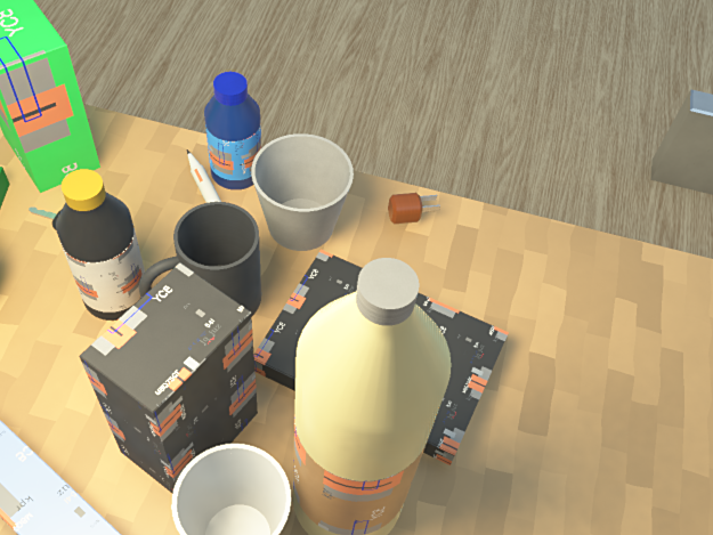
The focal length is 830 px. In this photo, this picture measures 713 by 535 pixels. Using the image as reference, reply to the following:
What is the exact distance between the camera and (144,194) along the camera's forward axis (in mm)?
815

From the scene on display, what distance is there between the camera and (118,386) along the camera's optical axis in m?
0.521

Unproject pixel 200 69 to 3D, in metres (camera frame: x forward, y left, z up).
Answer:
(1.910, 0.359, 0.456)

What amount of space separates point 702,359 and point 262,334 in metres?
0.401

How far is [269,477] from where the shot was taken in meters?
0.593

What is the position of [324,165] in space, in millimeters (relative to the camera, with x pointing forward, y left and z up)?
(785, 30, 96)

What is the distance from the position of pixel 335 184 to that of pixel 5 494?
0.384 metres

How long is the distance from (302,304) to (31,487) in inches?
10.25

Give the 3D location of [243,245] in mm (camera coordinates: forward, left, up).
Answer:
(736, 100, 19)

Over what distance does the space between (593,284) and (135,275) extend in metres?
0.425

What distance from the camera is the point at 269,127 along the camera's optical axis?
1824 mm

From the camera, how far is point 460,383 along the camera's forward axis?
697mm

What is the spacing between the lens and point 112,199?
652mm

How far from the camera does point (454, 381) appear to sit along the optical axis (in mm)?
698

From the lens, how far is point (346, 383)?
1.424ft

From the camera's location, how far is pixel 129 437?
0.605 m

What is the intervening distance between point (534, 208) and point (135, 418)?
1328 mm
